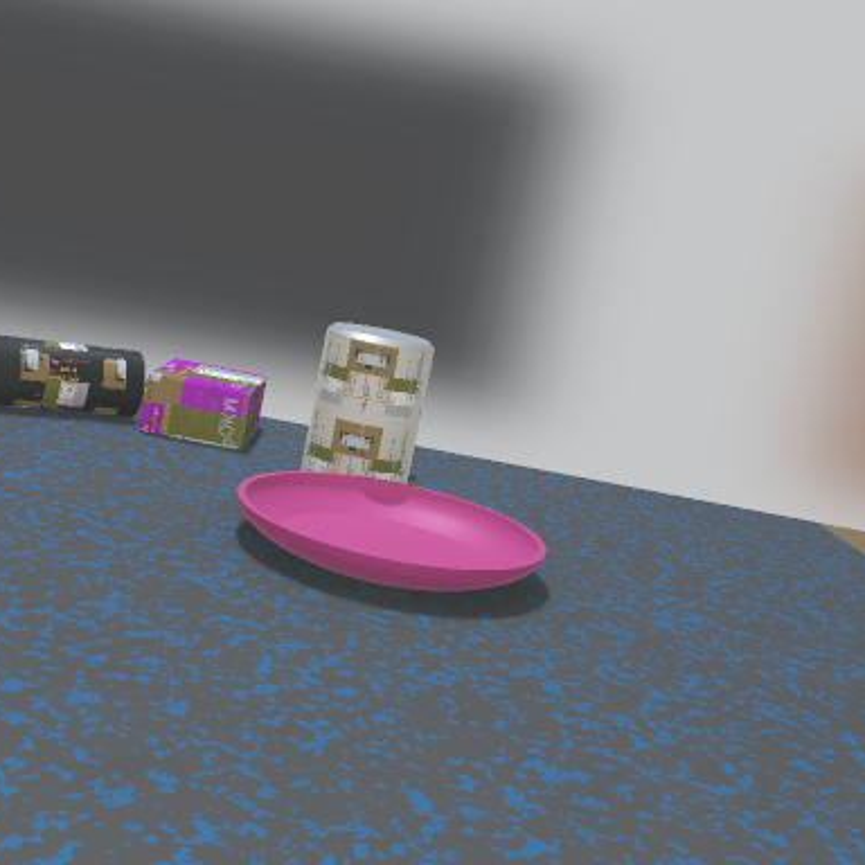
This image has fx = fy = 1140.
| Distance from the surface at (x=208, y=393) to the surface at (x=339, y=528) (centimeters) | 20.8 |
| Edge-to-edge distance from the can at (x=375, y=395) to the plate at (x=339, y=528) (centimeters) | 1.9 |
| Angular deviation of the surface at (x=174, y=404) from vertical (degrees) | 0 |
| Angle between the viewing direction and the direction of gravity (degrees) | 80 |
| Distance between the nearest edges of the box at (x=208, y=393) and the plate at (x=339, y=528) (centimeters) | 13.3 |
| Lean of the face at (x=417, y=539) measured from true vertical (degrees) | 89 |
